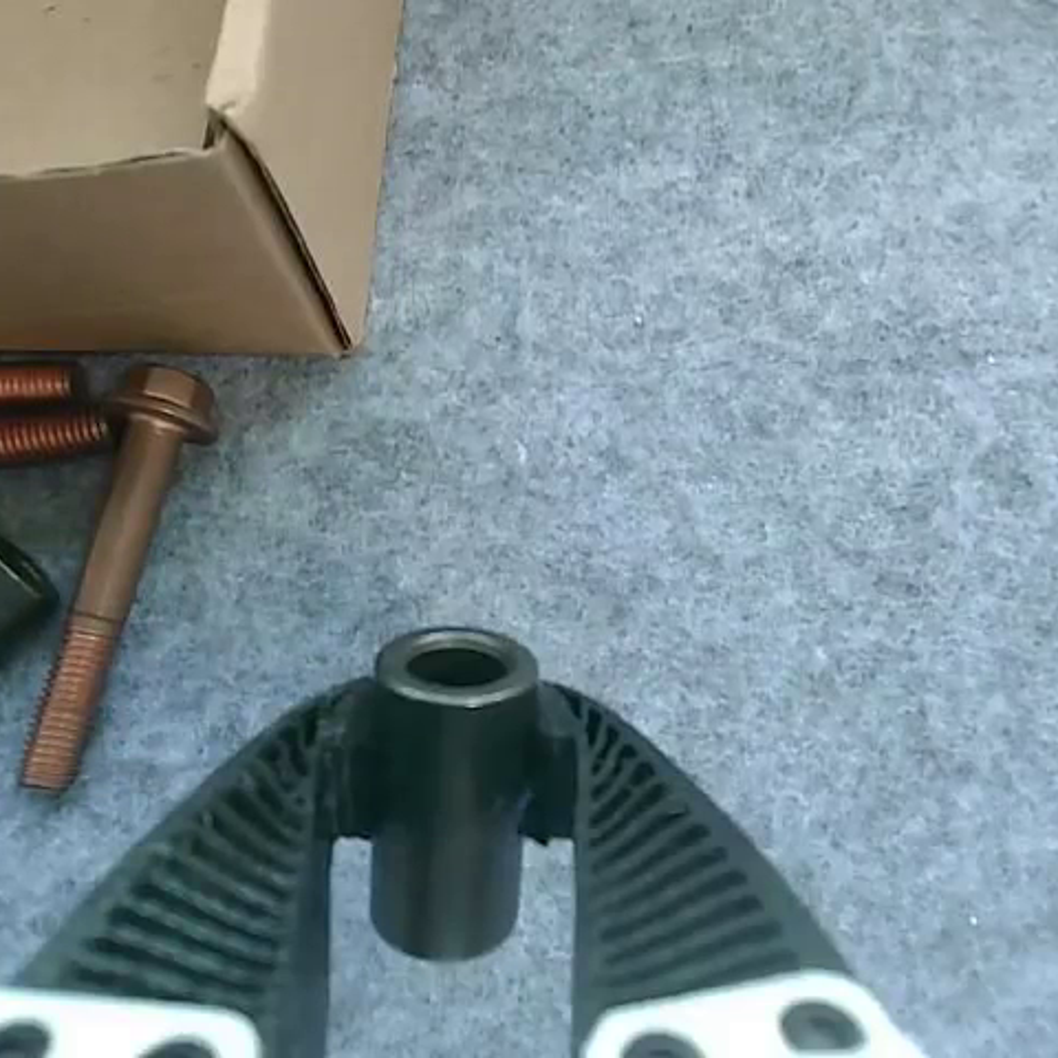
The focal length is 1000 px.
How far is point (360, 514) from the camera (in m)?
0.18
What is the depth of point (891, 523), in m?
0.17
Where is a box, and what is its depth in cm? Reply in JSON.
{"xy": [84, 175], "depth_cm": 13.1}
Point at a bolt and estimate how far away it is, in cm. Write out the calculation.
Pixel: (168, 406)
Edges: (78, 770), (174, 371)
Apparent size = √((174 − 78)² + (770 − 371)²) = 410 px
Actual size ≈ 6.9 cm
Depth = focal length × actual size / apparent size = 1000 × 6.9 / 410 = 16.8 cm
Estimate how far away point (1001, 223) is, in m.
0.19
